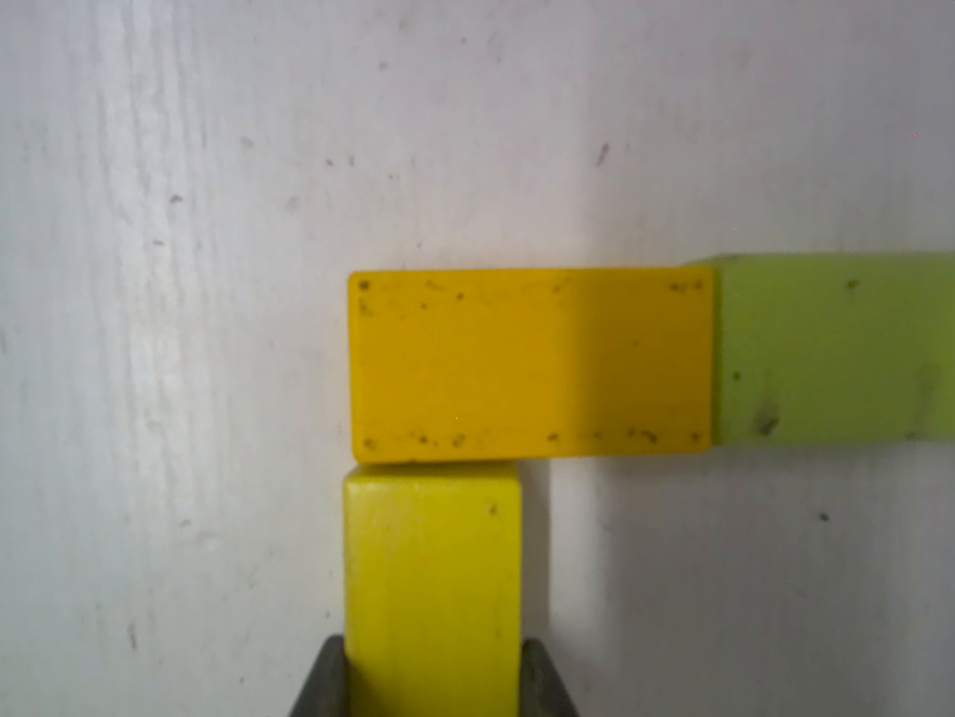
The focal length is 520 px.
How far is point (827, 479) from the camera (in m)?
0.104
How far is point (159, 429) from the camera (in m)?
0.096
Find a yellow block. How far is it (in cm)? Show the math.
Position in the image: (434, 533)
Edges: (347, 651), (519, 651)
Span in pixels = 519 - 347 = 172 px
Actual span ~ 2.7 cm
Depth = focal length * actual span / span in pixels = 520 * 2.7 / 172 = 8.2 cm
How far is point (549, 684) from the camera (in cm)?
8.1
